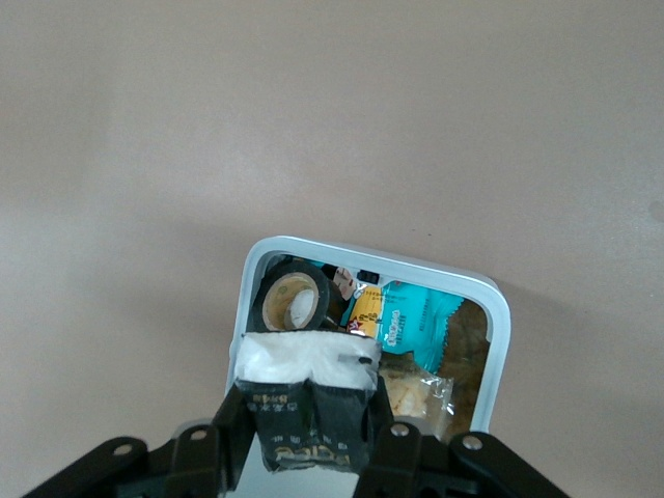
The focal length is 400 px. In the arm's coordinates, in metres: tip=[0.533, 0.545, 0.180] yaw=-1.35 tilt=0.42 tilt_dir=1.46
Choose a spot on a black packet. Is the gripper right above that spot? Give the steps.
Black packet: pixel (310, 415)
Spot straight below the gripper: (308, 396)
Gap right in the image ≈ 0.012 m
Gap up in the image ≈ 0.002 m
Image right, in the arm's axes = (cos(yaw), sin(yaw)) = (cos(-1.35), sin(-1.35)) = (0.219, -0.976)
Image up, in the arm's axes = (-sin(yaw), cos(yaw)) = (0.976, 0.219)
Move = gap right × image right + gap up × image up = 0.012 × (0.219, -0.976) + 0.002 × (0.976, 0.219) = (0.005, -0.011) m
New position = tip + move = (0.533, 0.545) + (0.005, -0.011) = (0.538, 0.534) m
Length of the move = √(0.005² + (-0.011)²) = 0.012 m
Lined up (within 0.02 m)? 0.012 < 0.02, so yes
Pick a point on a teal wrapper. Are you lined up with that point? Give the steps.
Teal wrapper: pixel (411, 317)
Spot straight below the gripper: (308, 396)
Gap right in the image ≈ 0.028 m
Gap up in the image ≈ 0.023 m
Image right, in the arm's axes = (cos(yaw), sin(yaw)) = (cos(-1.35), sin(-1.35)) = (0.219, -0.976)
Image up, in the arm's axes = (-sin(yaw), cos(yaw)) = (0.976, 0.219)
Move = gap right × image right + gap up × image up = 0.028 × (0.219, -0.976) + 0.023 × (0.976, 0.219) = (0.029, -0.022) m
New position = tip + move = (0.533, 0.545) + (0.029, -0.022) = (0.562, 0.523) m
Length of the move = √(0.029² + (-0.022)²) = 0.036 m
Lined up (within 0.02 m)? 0.036 ≥ 0.02, so no
